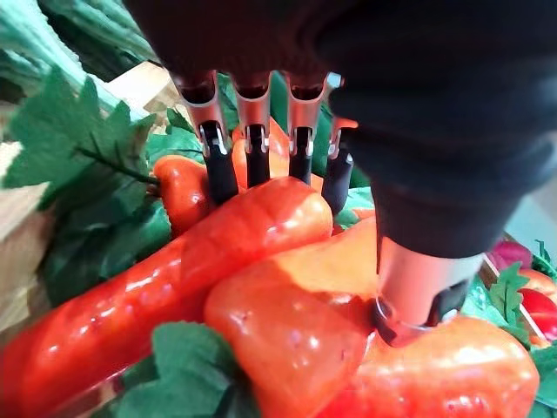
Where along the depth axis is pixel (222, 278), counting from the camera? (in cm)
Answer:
9.1 cm.
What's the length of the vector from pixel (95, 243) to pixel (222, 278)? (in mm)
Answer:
53 mm.
